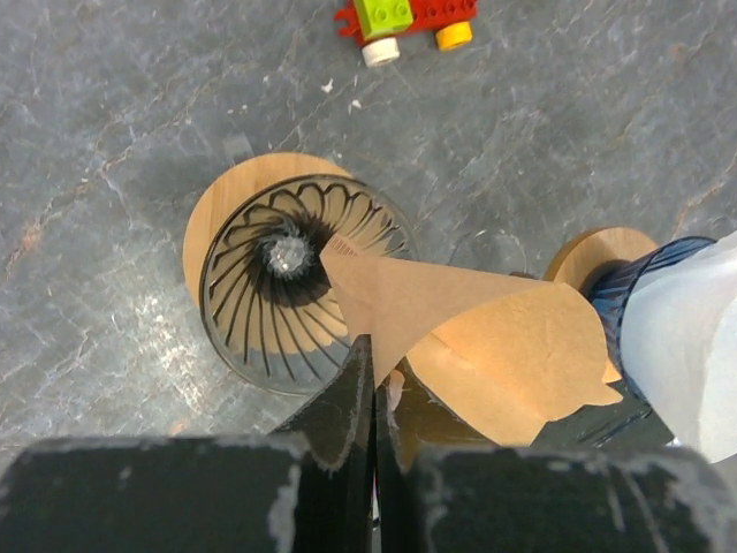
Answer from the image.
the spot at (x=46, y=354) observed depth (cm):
35
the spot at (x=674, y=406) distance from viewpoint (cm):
23
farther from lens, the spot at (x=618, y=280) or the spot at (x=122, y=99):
spot at (x=122, y=99)
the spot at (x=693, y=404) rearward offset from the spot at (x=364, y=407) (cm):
12
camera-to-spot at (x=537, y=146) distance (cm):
44
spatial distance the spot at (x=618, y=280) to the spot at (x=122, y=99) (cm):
33
